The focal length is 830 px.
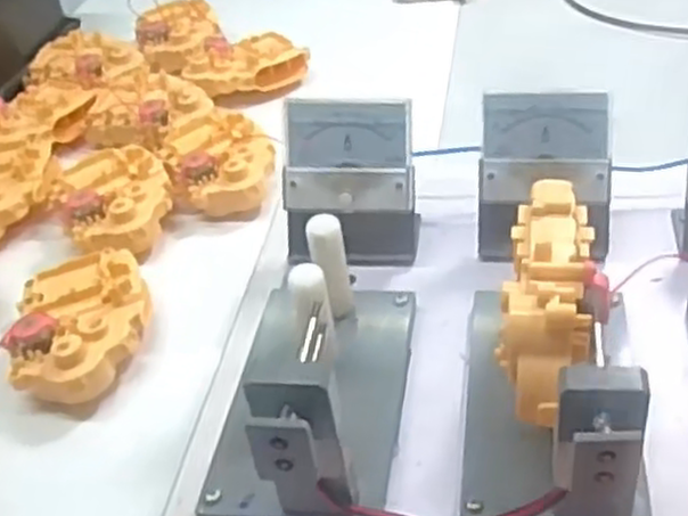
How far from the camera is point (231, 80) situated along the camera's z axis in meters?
0.668

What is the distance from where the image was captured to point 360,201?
0.408 m

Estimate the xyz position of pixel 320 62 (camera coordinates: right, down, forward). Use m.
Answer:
(-0.018, -0.170, 0.717)

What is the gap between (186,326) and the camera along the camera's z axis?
0.516 m

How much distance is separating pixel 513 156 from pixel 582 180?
35 mm

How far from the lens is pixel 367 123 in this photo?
401 mm

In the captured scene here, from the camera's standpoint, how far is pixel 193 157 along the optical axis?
22.78 inches

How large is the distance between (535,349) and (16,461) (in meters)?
0.300

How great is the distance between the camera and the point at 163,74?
67.0 centimetres

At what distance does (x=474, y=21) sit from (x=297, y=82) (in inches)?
7.31

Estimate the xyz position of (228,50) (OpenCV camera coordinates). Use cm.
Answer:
(-9.2, -17.1, 69.2)

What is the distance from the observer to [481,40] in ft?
2.402

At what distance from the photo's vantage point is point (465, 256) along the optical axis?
16.59 inches

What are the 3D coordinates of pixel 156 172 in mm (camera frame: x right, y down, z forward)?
(-123, -59, 578)

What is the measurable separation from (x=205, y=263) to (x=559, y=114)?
0.269m

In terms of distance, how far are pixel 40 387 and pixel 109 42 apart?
0.372m

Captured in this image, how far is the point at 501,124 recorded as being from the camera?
0.393 meters
